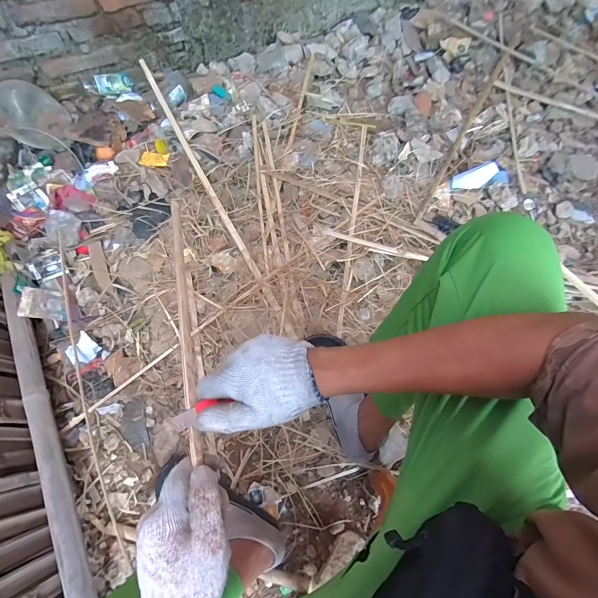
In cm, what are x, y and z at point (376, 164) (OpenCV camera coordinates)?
(24.3, -42.2, 106.6)

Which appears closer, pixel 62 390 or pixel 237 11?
pixel 62 390

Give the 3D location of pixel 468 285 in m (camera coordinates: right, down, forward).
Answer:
(0.206, -0.016, 0.415)

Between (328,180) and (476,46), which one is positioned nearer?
(328,180)

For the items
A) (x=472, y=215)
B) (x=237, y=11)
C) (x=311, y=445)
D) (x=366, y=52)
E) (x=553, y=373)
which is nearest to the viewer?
(x=553, y=373)

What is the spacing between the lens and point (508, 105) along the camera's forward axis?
1.130 m

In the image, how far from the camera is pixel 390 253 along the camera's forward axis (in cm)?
87.8

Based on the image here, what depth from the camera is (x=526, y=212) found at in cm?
98.1

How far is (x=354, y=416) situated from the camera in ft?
2.193

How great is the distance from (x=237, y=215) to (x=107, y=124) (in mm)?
489

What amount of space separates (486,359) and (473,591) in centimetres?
18.0

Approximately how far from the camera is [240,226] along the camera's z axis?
3.029 feet

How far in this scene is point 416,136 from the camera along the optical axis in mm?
1062

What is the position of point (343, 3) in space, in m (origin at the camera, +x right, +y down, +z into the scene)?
(0.166, -1.101, 1.267)

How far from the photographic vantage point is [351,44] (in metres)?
1.233

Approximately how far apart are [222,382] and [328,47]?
137.5 centimetres

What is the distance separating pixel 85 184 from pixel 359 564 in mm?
1070

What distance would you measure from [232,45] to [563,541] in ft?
4.726

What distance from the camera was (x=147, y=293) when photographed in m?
0.875

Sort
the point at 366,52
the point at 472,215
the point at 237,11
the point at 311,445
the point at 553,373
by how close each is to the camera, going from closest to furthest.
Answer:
the point at 553,373
the point at 311,445
the point at 472,215
the point at 237,11
the point at 366,52

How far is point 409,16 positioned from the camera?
4.342ft

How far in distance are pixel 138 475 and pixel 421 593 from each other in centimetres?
70.2
